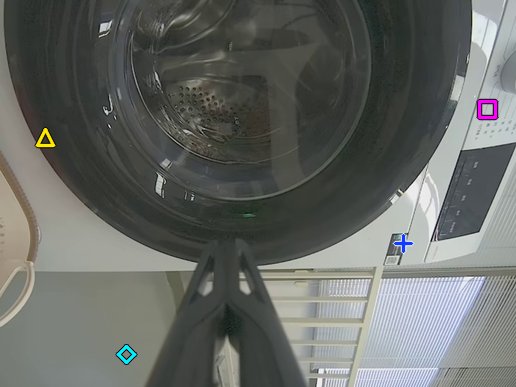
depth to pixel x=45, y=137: 38.9 cm
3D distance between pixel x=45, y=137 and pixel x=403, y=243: 49.1 cm
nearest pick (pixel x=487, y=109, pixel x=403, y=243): pixel x=487, y=109
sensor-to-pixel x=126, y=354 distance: 116.6 cm
